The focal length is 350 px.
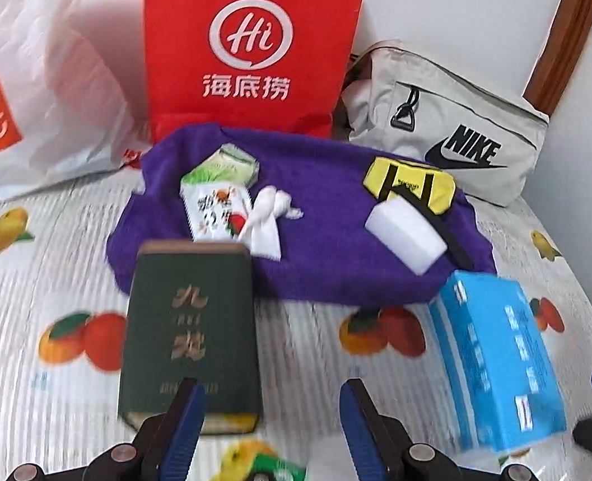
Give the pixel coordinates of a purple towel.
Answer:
[323,258]

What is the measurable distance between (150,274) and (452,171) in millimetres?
417

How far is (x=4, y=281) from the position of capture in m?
0.233

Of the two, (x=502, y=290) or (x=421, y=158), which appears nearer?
(x=502, y=290)

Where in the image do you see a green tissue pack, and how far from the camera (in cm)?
(225,171), 33.7 cm

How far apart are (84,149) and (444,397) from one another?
0.422m

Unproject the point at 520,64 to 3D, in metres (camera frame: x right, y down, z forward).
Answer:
(0.461, -0.386, 0.532)

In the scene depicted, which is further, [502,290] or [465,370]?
[502,290]

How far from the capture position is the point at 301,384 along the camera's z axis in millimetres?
235

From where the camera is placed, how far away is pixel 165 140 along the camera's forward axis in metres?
0.352

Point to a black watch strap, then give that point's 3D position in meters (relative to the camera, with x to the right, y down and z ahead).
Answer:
[452, 239], at (0.165, -0.006, 0.338)

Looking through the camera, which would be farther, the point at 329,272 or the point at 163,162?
the point at 163,162

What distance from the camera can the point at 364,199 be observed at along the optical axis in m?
0.398

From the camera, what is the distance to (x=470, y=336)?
0.240 meters

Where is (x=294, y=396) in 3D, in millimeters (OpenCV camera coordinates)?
(0, 111, 228)

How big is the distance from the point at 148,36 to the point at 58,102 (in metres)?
0.121

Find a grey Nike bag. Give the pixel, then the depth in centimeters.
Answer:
(446, 140), 42.5 centimeters

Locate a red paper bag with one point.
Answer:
(250, 34)

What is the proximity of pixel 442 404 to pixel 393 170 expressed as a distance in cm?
27.5

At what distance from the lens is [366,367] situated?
0.840ft

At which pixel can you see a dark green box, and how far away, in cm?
(191, 342), 17.6 cm

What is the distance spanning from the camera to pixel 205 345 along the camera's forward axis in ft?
0.580

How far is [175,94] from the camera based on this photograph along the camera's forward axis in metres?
0.356
